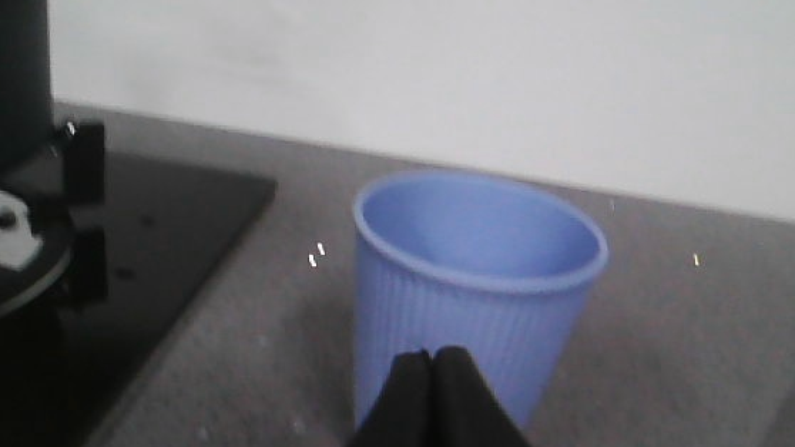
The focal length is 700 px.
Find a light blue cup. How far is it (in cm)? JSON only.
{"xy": [482, 264], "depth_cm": 27.5}
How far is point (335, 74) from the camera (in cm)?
54.3
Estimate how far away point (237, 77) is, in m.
0.544
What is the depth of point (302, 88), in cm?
54.8
